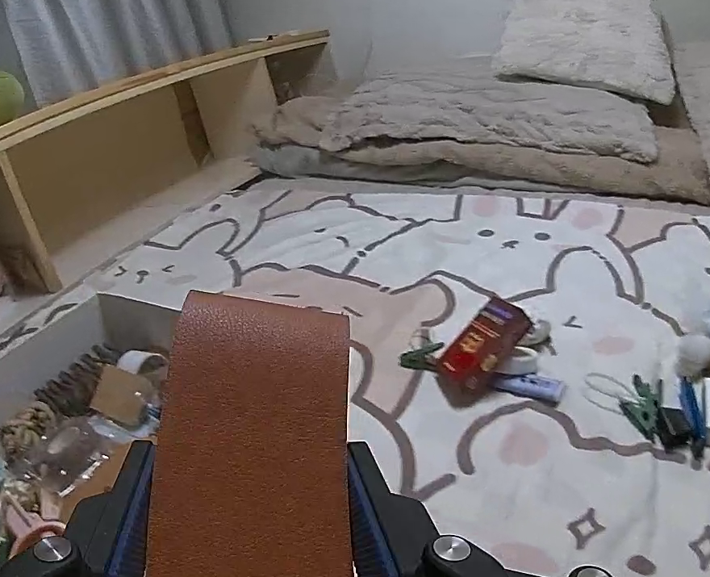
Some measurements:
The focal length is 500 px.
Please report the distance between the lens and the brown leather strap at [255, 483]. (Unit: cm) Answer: 10.1 cm
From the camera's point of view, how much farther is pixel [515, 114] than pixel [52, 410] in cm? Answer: 49.6 cm
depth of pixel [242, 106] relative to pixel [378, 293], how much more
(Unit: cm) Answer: 53.4 cm
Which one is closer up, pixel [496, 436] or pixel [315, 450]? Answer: pixel [315, 450]
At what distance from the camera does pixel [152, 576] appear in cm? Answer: 8.3 cm
